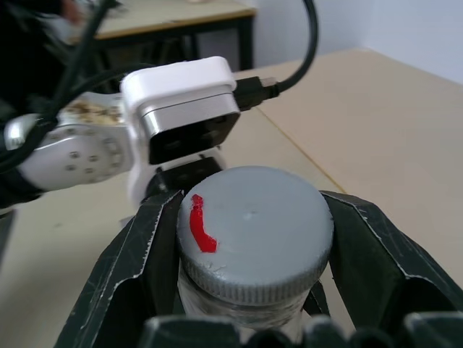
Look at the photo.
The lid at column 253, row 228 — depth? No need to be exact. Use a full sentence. The distance from the camera to the lid at column 253, row 228 is 0.08 metres.
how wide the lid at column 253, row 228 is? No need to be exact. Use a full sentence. For the lid at column 253, row 228, the width is 0.04 metres.
